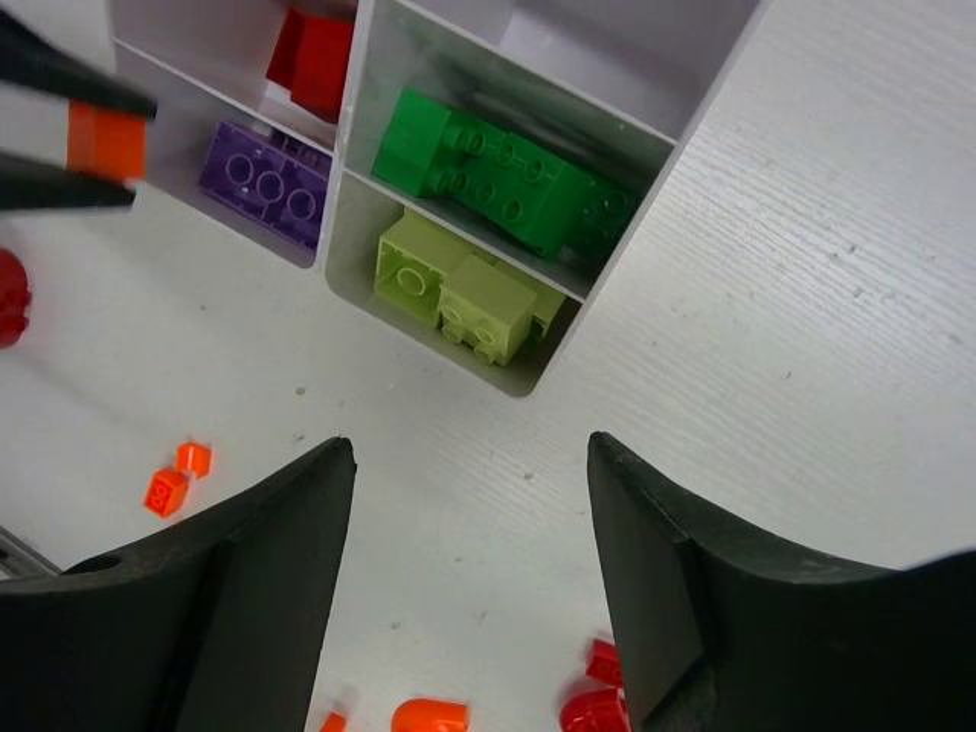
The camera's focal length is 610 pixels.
> Suppose an object were set at the exact midpoint of the green brick at (x=485, y=305) and the orange brick at (x=107, y=141). Would it show up right of the green brick at (x=485, y=305) in the image?
no
> Viewed in portrait after an anticlockwise quarter-turn, does the purple brick at (x=272, y=179) lie toward the bottom or top?
bottom
> Would the orange brick at (x=107, y=141) mostly fit inside a crop of the image's left half?
yes
> If a scanner swept across the photo starting from its right edge, which would it reach first, the purple brick at (x=272, y=179) or the green brick at (x=485, y=305)?
the green brick
